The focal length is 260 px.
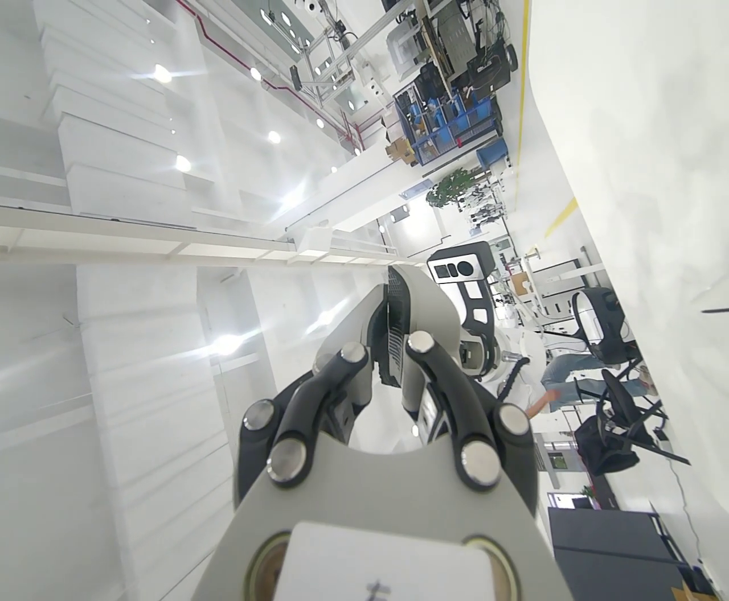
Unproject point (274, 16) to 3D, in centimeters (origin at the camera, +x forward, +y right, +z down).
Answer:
(435.2, -192.9, -455.2)

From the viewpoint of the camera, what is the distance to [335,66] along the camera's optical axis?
3.614m

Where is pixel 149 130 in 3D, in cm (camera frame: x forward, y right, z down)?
(380.6, -355.9, -226.9)

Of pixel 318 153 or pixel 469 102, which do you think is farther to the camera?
pixel 318 153

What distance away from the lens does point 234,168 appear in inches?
186.67

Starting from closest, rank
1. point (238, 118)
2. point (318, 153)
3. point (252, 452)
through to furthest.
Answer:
point (252, 452), point (238, 118), point (318, 153)

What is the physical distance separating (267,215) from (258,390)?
3.511 metres

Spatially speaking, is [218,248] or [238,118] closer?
[218,248]

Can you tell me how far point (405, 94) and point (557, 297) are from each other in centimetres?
417.7

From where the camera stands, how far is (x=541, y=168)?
126.23 inches

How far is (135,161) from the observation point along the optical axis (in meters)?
3.650

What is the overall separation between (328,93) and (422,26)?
1533 millimetres

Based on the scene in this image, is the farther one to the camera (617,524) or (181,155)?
(181,155)

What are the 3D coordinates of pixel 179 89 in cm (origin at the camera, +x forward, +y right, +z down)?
(421.3, -344.8, -319.4)

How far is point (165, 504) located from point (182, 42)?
279.07 inches

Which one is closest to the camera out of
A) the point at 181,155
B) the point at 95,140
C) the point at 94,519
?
the point at 94,519

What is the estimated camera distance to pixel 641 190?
0.211m

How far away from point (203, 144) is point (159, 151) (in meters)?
0.671

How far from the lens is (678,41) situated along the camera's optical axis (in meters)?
0.132

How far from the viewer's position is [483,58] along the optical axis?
297.7 centimetres

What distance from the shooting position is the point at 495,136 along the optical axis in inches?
187.02

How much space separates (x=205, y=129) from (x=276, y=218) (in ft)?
6.279

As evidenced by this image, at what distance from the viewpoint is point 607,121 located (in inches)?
9.02
